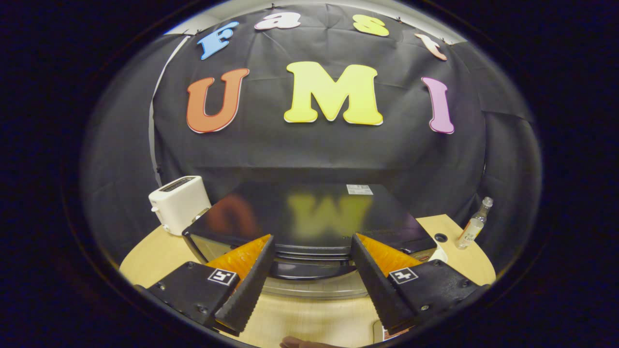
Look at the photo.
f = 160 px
range to the spot at column 407, row 269 (cm): 6.3
sensor-to-spot at column 290, row 93 distance (cm): 47.2
the spot at column 352, row 166 depth (from camera) (cm): 53.1
the spot at column 411, row 154 distance from lens (cm): 50.8
measured depth of the spot at column 333, row 111 (cm): 48.8
the spot at column 387, row 240 camera depth (cm): 15.1
